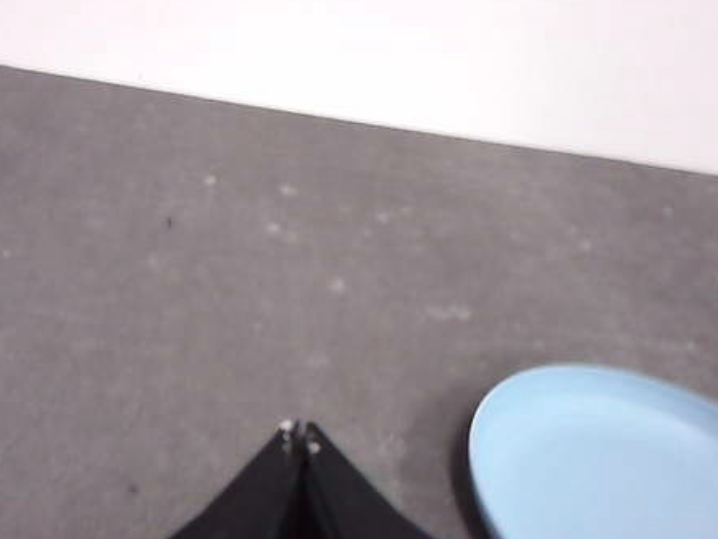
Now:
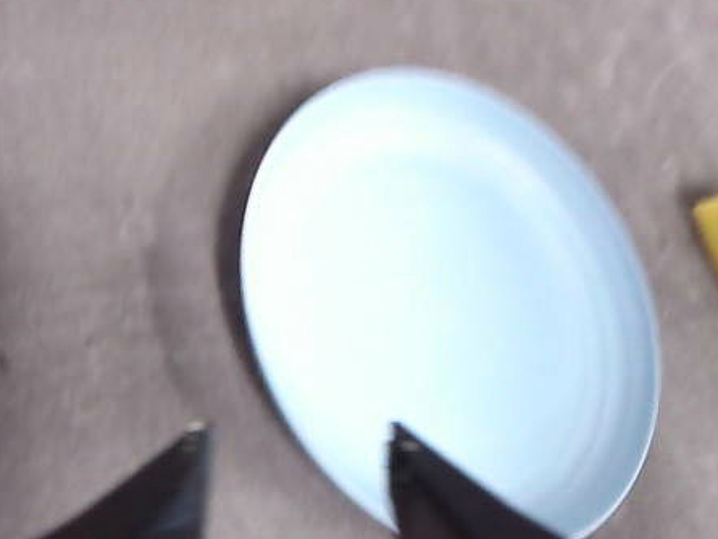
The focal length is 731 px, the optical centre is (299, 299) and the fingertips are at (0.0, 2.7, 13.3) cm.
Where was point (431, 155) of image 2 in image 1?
[633, 428]
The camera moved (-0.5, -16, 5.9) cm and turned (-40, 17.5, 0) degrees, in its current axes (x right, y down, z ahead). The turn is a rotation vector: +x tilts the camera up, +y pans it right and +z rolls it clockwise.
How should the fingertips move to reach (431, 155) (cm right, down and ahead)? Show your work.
Match in image 1: (633, 428)
Lens distortion: small
Without the rotation = (633, 428) rotated by (40, -17.5, 0) degrees = (407, -114)
Disparity in y = -114 − 155 = -269 px
Pixels from centre = -114 − 299 = -413 px
Depth = (focal length × move down − pixels from centre × move ahead) / disparity = (731 × (-16) − (-413) × 5.9) / (-269) = (-11696 − (-2436.7)) / (-269) = -9259.3 / (-269) = 34.4 cm
Right of the camera = (x − centre x) × depth / focal length = (431 − 299) × 34.4 / 731 = 6.2 cm
Down from the camera = (y − centre y) × depth / focal length = (155 − 299) × 34.4 / 731 = -6.8 cm
Offset = (right, down, depth) − fingertips = (6.2, -6.8, 34.4) − (0.0, 2.7, 13.3) = (6.2, -9.5, 21.1) cm
Between the fingers? no
